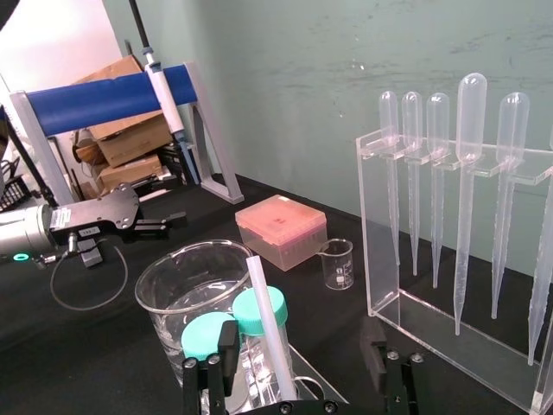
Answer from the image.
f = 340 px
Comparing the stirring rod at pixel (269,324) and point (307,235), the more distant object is point (307,235).
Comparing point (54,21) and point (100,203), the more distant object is point (54,21).
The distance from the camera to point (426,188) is 25.7 inches.
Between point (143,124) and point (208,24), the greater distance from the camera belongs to point (143,124).
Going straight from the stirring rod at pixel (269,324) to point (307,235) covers 11.5 inches.
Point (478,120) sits 7.9 inches from the camera.
